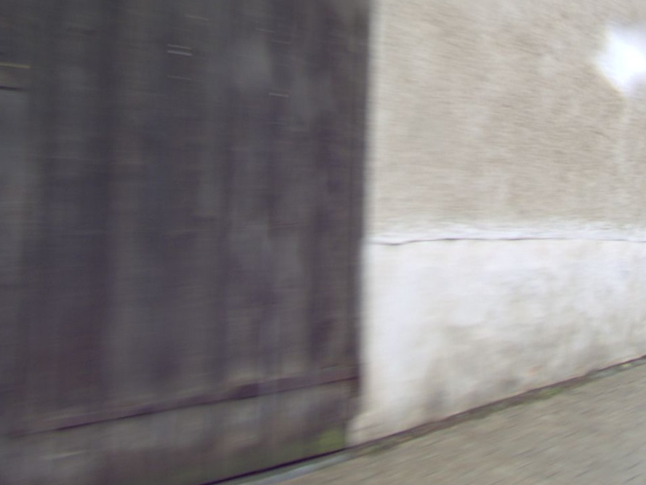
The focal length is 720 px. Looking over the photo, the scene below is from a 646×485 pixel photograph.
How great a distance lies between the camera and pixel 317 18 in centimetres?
373

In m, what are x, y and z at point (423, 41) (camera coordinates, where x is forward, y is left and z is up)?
(4.27, -0.61, 1.17)

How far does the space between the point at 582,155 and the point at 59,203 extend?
3871 millimetres

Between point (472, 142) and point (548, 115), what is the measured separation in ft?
2.75

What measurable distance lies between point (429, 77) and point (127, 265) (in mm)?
2133

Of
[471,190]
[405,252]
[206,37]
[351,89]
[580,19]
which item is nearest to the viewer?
[206,37]

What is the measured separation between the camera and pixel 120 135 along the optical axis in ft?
10.4

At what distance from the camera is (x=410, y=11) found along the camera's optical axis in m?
4.20

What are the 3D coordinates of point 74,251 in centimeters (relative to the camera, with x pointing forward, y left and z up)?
(310, 105, -3)

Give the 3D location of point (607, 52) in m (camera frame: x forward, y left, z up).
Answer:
(5.52, -2.25, 1.44)

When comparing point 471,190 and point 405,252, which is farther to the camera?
point 471,190

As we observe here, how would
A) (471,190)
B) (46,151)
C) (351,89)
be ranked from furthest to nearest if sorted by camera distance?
(471,190) → (351,89) → (46,151)

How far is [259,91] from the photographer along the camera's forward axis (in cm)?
357

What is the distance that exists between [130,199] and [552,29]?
11.1 feet

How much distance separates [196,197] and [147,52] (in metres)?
0.68

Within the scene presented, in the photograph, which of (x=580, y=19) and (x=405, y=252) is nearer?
(x=405, y=252)

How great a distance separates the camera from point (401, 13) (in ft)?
13.6

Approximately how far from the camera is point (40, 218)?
298cm

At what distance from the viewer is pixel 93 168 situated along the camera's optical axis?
3.11 metres

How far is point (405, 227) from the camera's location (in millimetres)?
4288

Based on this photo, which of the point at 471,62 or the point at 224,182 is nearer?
the point at 224,182

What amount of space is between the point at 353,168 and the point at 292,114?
1.59 ft

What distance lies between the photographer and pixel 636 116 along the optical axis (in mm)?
5860
